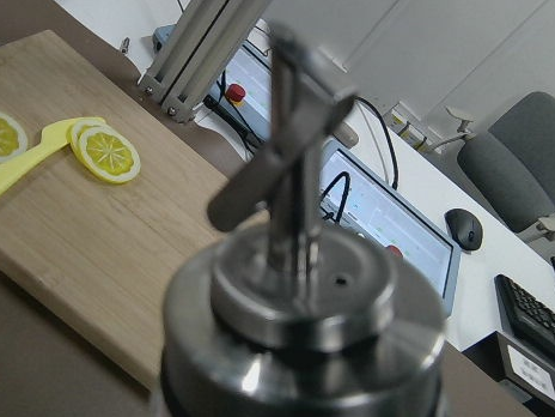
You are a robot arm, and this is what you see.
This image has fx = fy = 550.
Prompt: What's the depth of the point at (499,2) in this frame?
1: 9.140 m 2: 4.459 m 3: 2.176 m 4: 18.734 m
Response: 3

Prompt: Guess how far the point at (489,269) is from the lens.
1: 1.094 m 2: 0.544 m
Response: 1

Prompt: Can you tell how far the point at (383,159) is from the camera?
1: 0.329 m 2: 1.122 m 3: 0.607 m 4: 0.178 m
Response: 2

